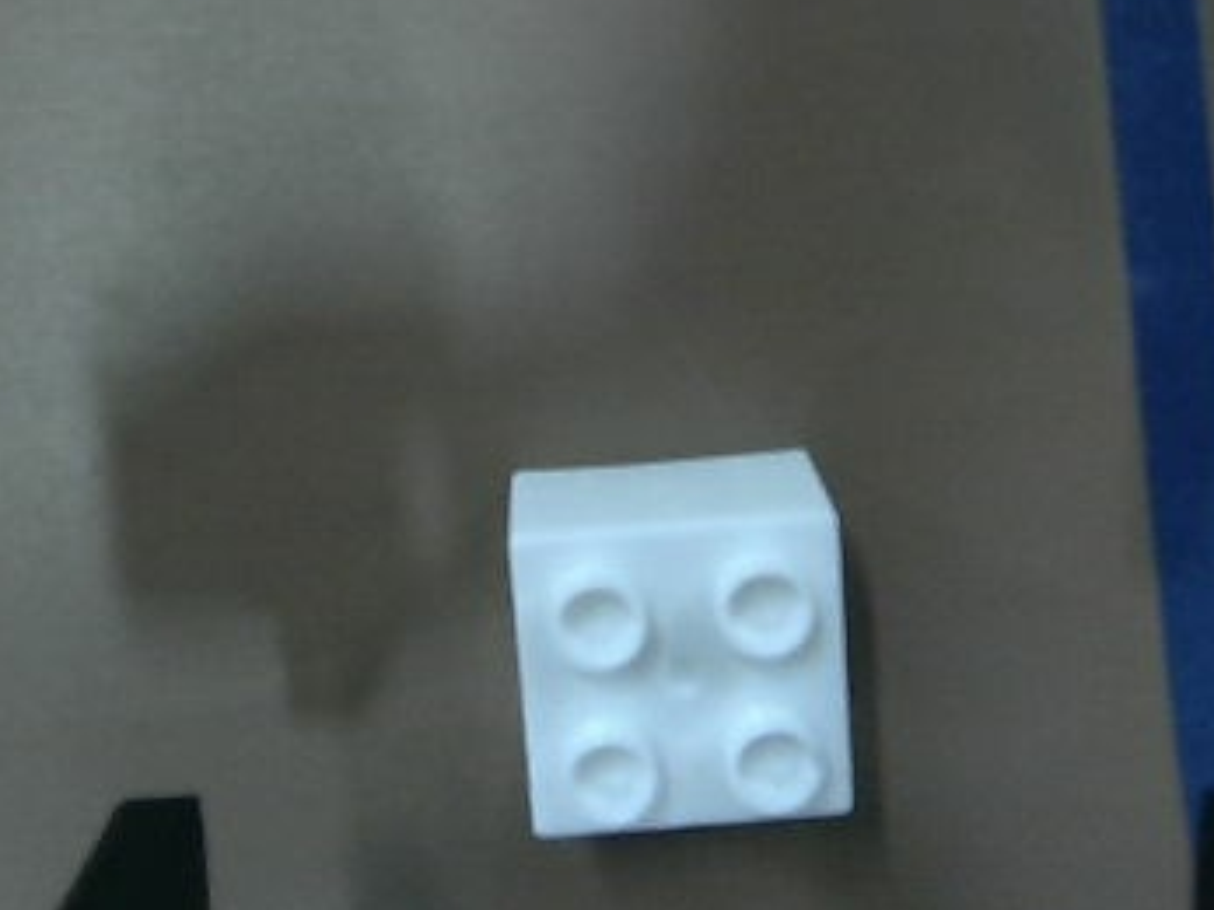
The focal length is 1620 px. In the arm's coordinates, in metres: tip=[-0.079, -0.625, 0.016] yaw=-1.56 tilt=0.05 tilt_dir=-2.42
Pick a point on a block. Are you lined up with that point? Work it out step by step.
Block: pixel (680, 589)
Where the gripper would land: (701, 778)
Offset right in the image ≈ -0.001 m
Offset up in the image ≈ 0.020 m
Image right, in the arm's axes = (cos(yaw), sin(yaw)) = (cos(-1.56), sin(-1.56)) = (0.011, -1.000)
Image up, in the arm's axes = (-sin(yaw), cos(yaw)) = (1.000, 0.011)
Move = offset right · image right + offset up · image up = -0.001 · (0.011, -1.000) + 0.020 · (1.000, 0.011) = (0.020, 0.001) m
New position = tip + move = (-0.079, -0.625) + (0.020, 0.001) = (-0.059, -0.624) m
Distance to move = √(0.020² + 0.001²) = 0.02002 m
Lined up (within 0.02 m)? 0.02002 ≥ 0.02, so no
